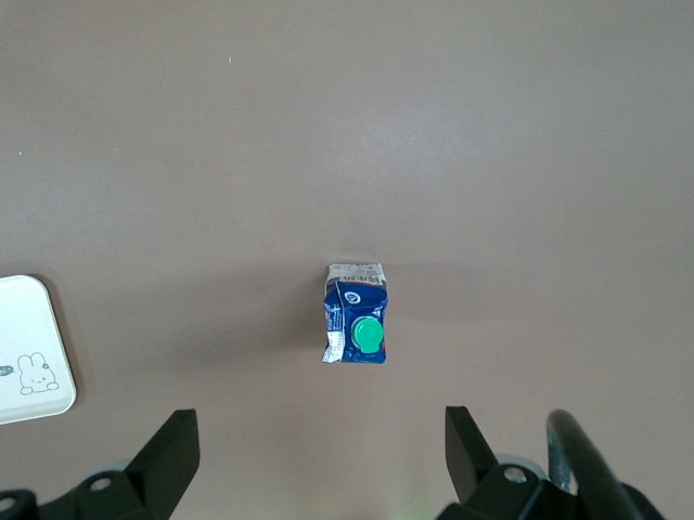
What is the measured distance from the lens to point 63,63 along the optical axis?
1.871 ft

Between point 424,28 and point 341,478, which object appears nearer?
point 424,28

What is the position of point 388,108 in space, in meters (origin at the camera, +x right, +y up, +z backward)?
(0.054, 0.212, -0.580)

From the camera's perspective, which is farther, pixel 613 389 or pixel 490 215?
pixel 613 389

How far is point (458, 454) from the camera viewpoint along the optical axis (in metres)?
0.143

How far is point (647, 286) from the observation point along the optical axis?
61.9cm

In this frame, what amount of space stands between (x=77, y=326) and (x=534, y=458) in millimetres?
738

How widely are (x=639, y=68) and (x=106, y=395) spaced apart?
2.990 feet

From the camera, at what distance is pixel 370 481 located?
26.36 inches

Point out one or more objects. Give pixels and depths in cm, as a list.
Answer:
- milk [355, 327]: 42.0 cm

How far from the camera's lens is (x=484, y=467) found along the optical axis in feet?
0.383

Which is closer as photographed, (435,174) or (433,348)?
(435,174)

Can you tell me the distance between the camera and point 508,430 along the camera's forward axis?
655 millimetres

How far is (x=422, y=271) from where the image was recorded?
616 millimetres

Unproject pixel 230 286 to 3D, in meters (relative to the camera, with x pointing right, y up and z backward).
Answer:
(-0.176, -0.037, -0.619)

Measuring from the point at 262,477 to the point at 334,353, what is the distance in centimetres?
37.2

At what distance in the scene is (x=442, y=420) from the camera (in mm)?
652

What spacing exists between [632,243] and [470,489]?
62.8 cm
